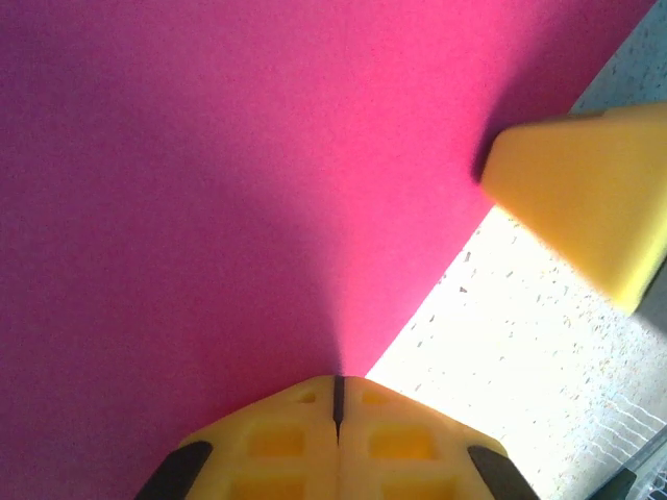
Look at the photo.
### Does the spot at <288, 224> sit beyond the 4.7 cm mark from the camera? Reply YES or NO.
YES

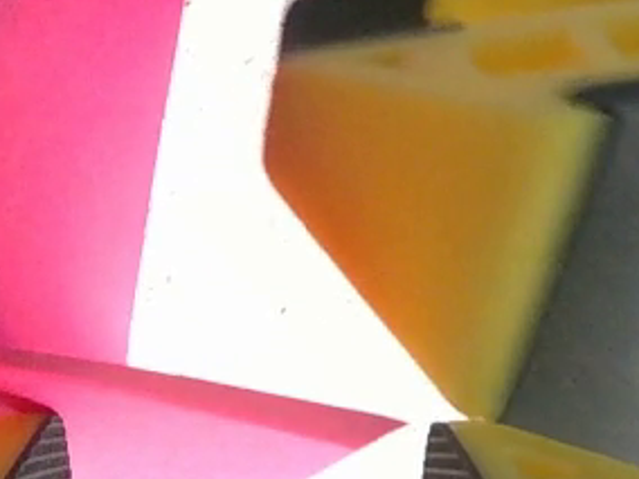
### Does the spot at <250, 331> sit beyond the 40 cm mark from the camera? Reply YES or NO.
NO

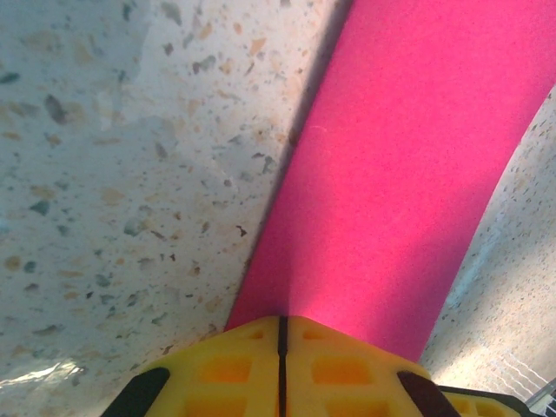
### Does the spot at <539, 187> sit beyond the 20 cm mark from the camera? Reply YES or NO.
NO

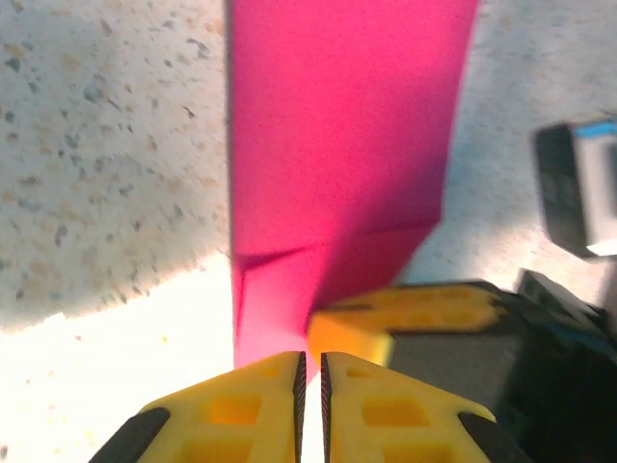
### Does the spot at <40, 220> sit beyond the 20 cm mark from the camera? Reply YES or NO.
NO

